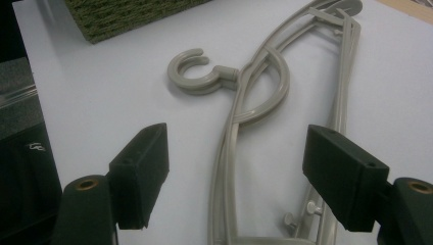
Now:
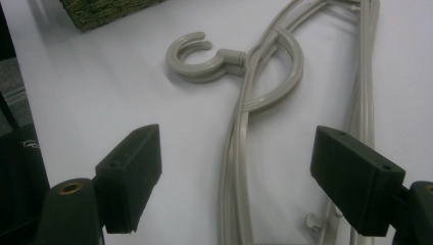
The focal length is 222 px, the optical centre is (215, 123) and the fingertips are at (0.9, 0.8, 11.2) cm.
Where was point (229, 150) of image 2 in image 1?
[220, 156]
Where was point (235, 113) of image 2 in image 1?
[227, 124]
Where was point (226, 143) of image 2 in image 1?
[218, 149]
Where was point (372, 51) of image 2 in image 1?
[350, 71]
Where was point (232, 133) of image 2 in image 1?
[223, 140]
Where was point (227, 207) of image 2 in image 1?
[216, 206]
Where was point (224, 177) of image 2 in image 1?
[215, 179]
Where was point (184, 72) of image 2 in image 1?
[183, 86]
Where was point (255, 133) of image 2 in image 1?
[244, 142]
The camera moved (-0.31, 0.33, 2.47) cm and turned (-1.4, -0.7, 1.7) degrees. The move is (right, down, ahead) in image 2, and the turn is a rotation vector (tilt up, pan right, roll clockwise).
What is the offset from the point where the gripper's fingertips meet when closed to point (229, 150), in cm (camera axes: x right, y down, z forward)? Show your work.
Match in image 1: (220, 156)
Lens distortion: small
Without the rotation = (220, 156) rotated by (1.4, 0.7, -1.7) degrees = (224, 150)
Disparity in x = 224 - 229 = -5 px, too small to triangulate
Depth by eye ≈ 17.2 cm
Right of the camera = (x - centre x) · depth / focal length = (229 - 215) · 17.2 / 222 = 1.1 cm
Down from the camera = (y - centre y) · depth / focal length = (150 - 123) · 17.2 / 222 = 2.1 cm
From the fingertips = (right, down, depth) - fingertips = (1.1, 2.1, 17.2) - (0.9, 0.8, 11.2) = (0.2, 1.3, 6.0) cm
Between the fingers? no
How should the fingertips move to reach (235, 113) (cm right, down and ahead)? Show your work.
Match in image 1: (227, 124)
Lens distortion: small
Without the rotation = (227, 124) rotated by (1.4, 0.7, -1.7) degrees = (230, 118)
Disparity in x = 230 - 235 = -5 px, too small to triangulate
Depth by eye ≈ 18.6 cm
Right of the camera = (x - centre x) · depth / focal length = (235 - 215) · 18.6 / 222 = 1.7 cm
Down from the camera = (y - centre y) · depth / focal length = (113 - 123) · 18.6 / 222 = -0.8 cm
From the fingertips = (right, down, depth) - fingertips = (1.7, -0.8, 18.6) - (0.9, 0.8, 11.2) = (0.8, -1.6, 7.4) cm
Between the fingers? no
